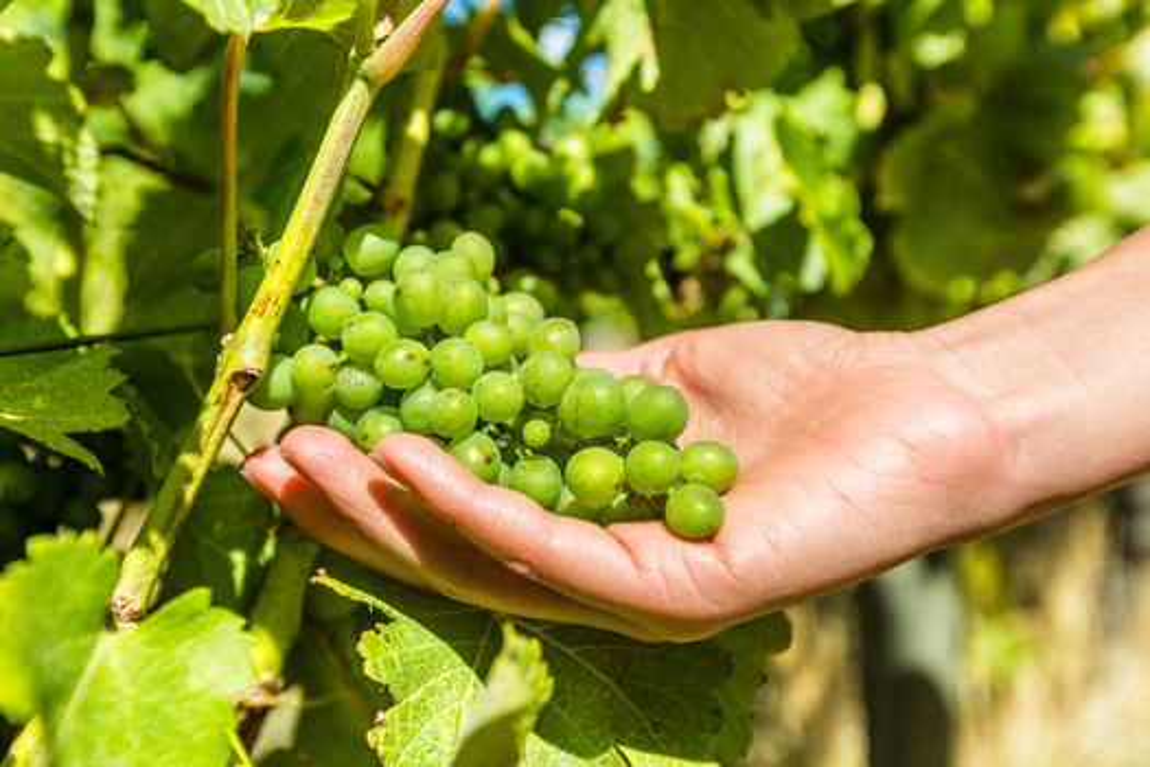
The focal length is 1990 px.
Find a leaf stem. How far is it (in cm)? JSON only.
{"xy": [228, 180], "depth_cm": 40.5}
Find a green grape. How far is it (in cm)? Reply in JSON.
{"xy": [592, 406], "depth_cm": 40.7}
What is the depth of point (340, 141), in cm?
38.7
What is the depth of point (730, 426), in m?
0.462
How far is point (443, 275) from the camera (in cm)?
42.2
